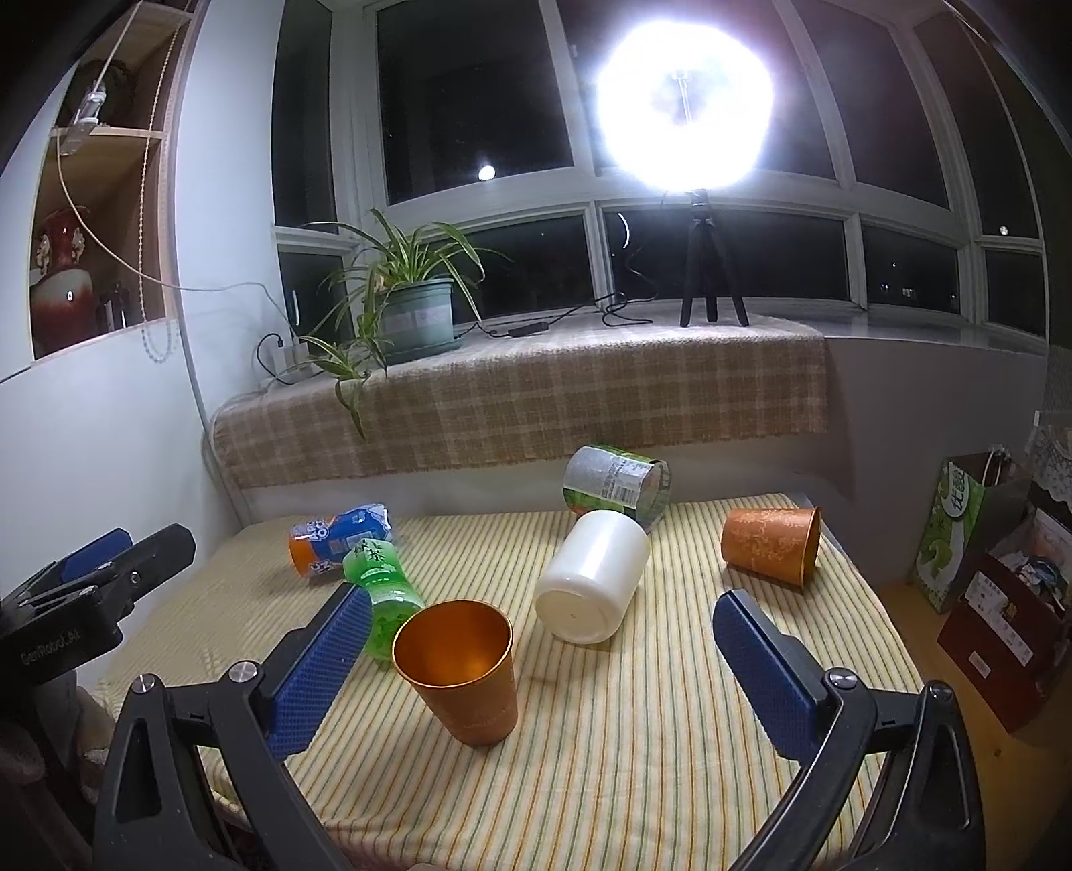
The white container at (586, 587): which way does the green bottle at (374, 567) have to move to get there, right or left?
right
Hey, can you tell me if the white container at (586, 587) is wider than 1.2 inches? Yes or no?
yes
